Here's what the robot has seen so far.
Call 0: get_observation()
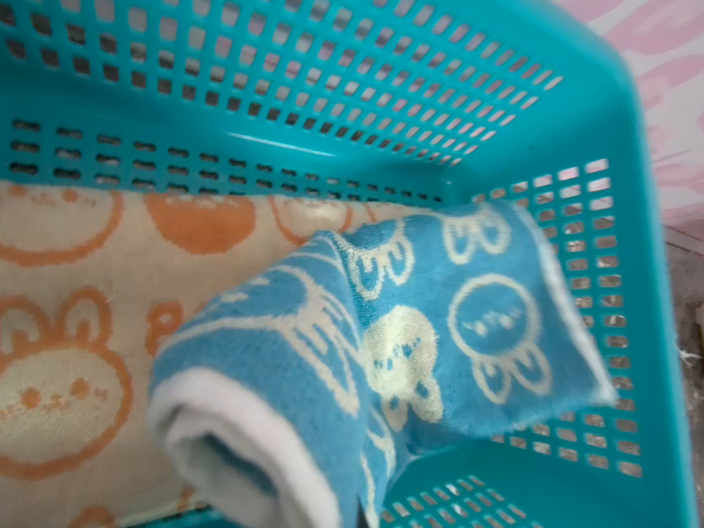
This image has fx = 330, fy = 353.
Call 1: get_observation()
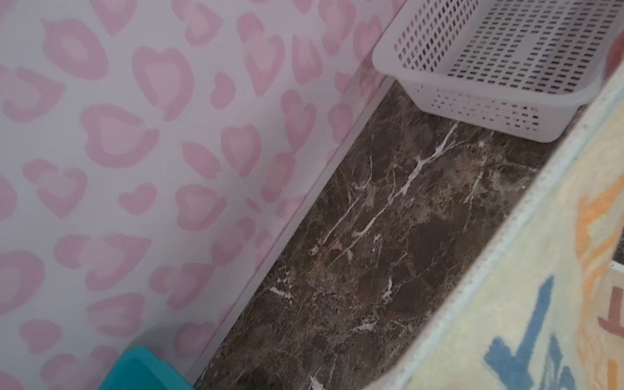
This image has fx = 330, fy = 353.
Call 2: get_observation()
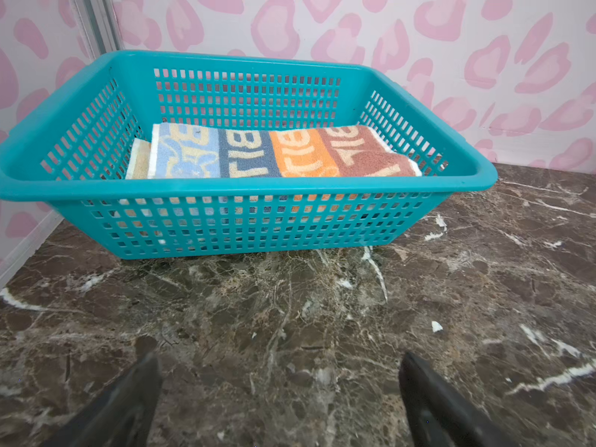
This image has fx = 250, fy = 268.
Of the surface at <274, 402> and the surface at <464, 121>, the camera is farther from the surface at <464, 121>.
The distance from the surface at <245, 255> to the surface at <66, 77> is 32.4 cm.
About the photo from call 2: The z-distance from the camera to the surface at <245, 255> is 24.6 cm.
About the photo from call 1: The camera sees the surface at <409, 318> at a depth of 35.3 cm.
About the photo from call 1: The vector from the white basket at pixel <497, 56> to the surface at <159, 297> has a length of 55.0 cm.
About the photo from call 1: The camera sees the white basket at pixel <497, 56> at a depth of 47.2 cm.
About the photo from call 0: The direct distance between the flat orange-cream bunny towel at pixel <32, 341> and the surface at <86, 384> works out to 2.3 cm.
